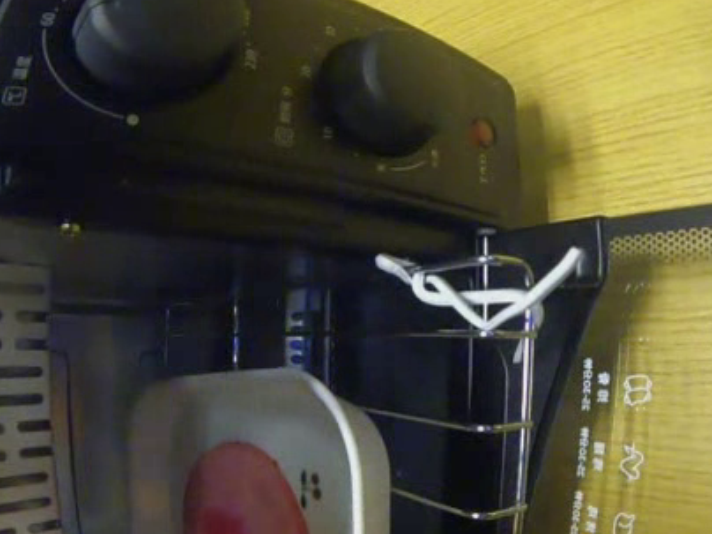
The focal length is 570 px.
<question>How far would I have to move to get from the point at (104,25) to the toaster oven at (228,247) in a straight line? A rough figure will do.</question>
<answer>Close to 70 mm.</answer>
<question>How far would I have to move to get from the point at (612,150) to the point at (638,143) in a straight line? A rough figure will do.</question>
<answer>Close to 10 mm.</answer>
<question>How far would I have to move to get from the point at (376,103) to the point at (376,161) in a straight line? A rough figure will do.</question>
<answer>Close to 18 mm.</answer>
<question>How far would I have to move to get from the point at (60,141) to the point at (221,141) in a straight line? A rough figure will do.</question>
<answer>Close to 35 mm.</answer>
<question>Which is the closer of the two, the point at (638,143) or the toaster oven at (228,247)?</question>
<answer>That's the toaster oven at (228,247).</answer>
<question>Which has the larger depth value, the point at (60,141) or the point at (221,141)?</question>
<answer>The point at (221,141) is farther.</answer>
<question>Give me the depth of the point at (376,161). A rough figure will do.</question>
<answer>144 mm, roughly.</answer>
